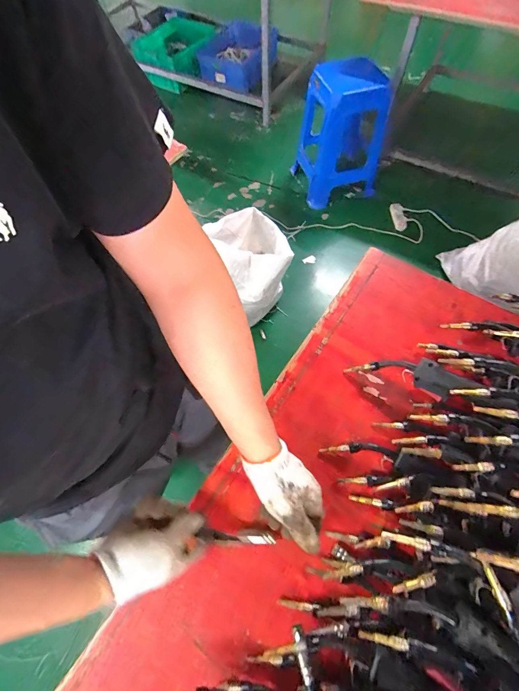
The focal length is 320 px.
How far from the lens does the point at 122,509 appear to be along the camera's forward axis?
502 mm

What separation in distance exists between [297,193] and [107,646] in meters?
1.946

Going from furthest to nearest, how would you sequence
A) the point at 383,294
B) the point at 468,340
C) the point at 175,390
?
the point at 383,294 > the point at 468,340 > the point at 175,390

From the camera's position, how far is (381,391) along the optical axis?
577 millimetres

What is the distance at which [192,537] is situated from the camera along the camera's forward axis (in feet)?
1.413

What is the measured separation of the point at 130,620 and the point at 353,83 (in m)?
1.929

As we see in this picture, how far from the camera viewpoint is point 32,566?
32.7 centimetres

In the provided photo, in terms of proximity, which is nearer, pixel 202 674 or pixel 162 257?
pixel 162 257

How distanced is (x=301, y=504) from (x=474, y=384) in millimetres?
326

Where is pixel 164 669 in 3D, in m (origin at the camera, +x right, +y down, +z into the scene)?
(-0.126, 0.429, 0.417)

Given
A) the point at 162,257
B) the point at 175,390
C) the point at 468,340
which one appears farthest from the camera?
the point at 468,340

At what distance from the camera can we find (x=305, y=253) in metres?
1.698

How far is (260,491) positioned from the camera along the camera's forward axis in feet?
1.298

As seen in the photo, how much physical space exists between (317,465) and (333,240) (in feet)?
4.500

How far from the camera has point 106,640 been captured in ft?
1.418

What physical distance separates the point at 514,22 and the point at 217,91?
1.744 meters

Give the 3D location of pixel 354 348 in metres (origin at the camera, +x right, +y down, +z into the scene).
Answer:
(0.184, 0.007, 0.615)

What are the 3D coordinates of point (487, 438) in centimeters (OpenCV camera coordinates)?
(29.7, 12.2, 41.0)

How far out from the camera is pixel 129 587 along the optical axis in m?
0.371

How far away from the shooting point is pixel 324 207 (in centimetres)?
187.2

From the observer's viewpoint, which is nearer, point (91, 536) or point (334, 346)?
point (91, 536)

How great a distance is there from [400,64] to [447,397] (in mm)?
2179

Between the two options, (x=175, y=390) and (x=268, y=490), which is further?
(x=175, y=390)
